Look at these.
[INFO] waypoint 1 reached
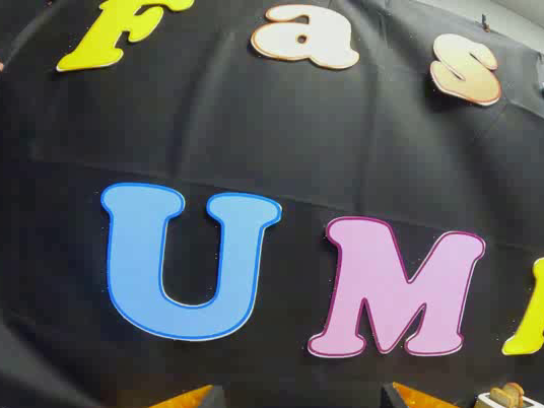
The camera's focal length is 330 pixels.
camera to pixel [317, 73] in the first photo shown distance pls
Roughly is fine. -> I'd estimate 631 millimetres.
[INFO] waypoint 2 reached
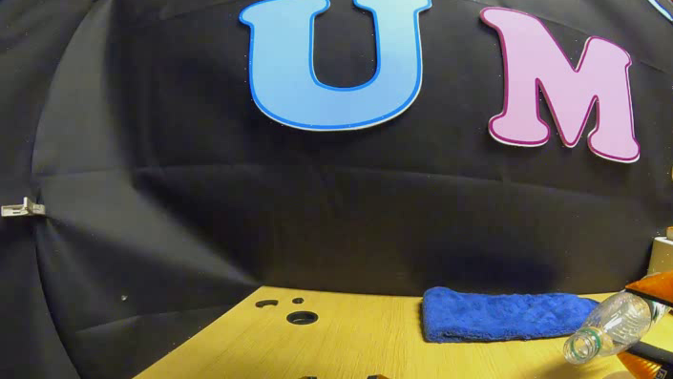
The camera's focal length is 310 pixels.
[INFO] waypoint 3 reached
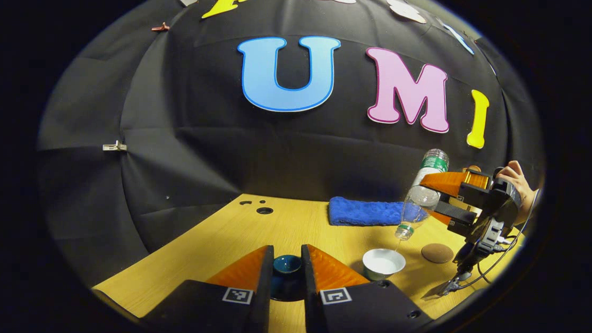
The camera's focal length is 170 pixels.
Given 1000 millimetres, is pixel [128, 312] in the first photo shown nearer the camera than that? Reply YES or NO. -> YES
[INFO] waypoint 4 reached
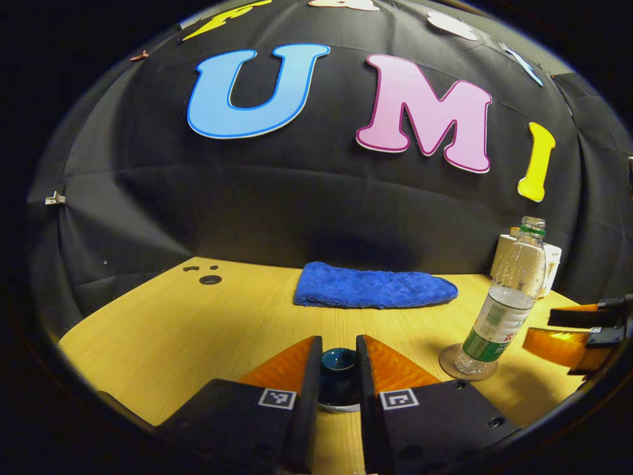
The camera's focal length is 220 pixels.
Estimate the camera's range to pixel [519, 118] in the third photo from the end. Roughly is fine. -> I'd say 421 millimetres.
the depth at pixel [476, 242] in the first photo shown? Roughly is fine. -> About 556 millimetres.
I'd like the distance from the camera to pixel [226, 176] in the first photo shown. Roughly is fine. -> Roughly 585 millimetres.
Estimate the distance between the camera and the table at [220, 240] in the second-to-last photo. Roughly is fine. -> The camera is 311 millimetres from the table at [220, 240] in the second-to-last photo.
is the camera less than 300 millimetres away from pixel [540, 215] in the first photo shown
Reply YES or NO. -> NO
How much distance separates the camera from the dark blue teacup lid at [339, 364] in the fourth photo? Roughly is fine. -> I'd say 110 millimetres.
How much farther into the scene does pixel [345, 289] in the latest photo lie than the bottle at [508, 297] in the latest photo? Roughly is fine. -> Around 281 millimetres deeper.
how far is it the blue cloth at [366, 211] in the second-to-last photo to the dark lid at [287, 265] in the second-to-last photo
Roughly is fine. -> Just about 457 millimetres.
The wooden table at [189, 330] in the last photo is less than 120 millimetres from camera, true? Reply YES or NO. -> NO
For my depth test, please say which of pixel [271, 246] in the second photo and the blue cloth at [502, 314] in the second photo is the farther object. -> Pixel [271, 246] in the second photo.
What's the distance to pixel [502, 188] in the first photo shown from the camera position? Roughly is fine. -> 574 millimetres from the camera.
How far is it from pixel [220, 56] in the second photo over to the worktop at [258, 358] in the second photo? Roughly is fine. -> roughly 548 millimetres
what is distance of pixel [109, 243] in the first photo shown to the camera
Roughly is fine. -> Roughly 530 millimetres from the viewpoint.
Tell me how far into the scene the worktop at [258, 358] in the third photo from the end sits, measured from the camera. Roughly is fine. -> It's roughly 324 millimetres from the lens.
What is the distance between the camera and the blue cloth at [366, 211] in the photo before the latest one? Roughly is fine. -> I'd say 498 millimetres.
